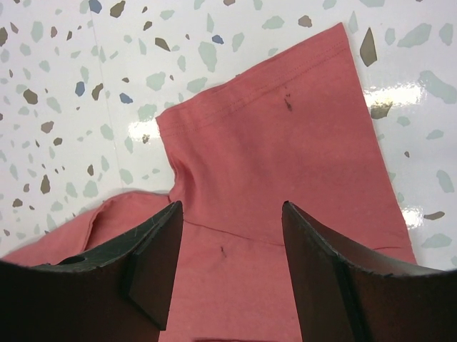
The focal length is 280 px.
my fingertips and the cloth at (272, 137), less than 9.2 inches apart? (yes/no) Yes.
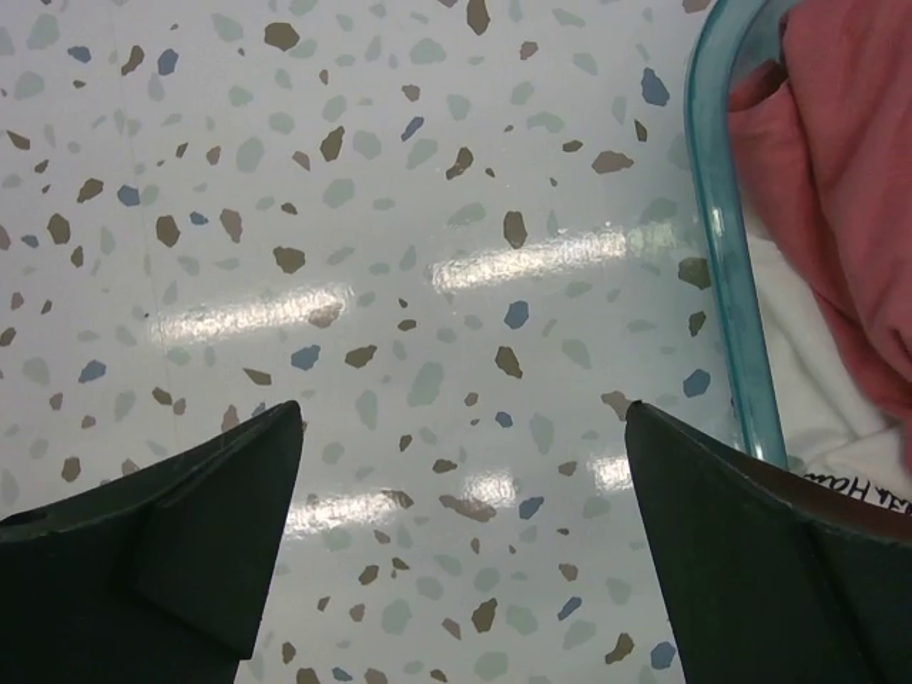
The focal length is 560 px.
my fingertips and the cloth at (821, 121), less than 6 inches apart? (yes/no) No.
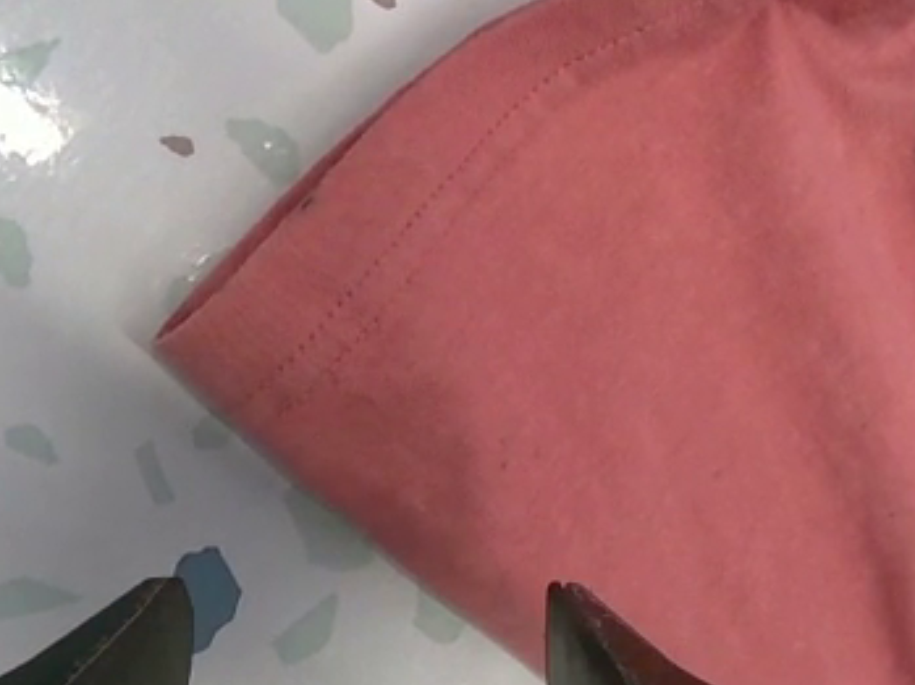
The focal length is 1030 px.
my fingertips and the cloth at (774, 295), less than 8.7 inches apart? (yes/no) Yes.
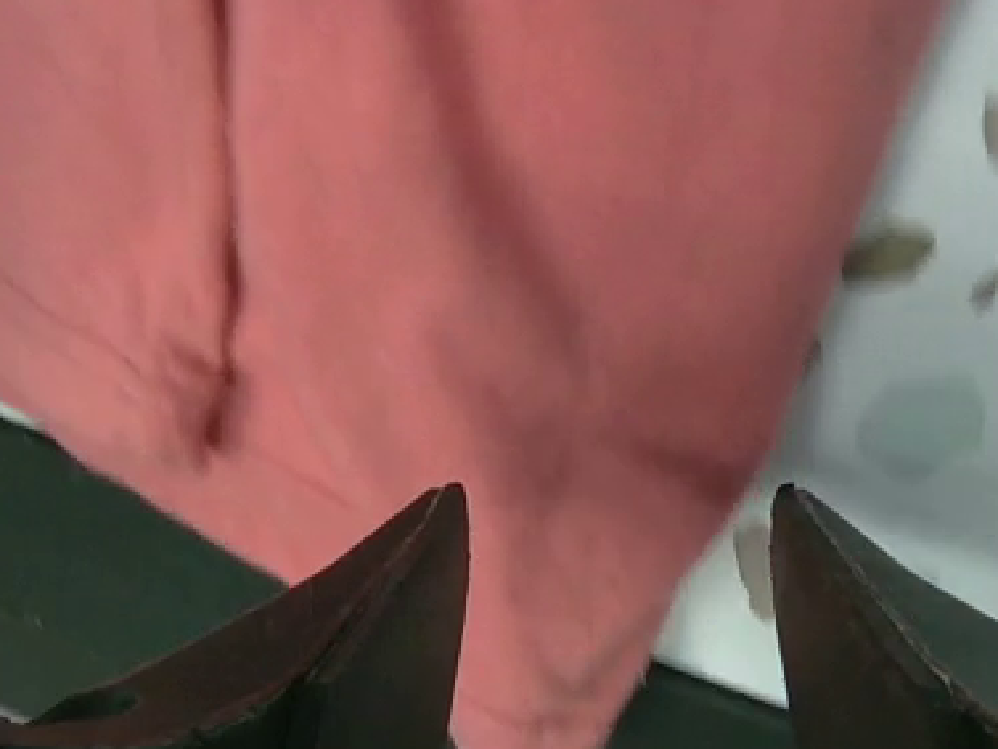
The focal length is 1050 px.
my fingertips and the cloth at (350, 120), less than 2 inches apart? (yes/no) No.
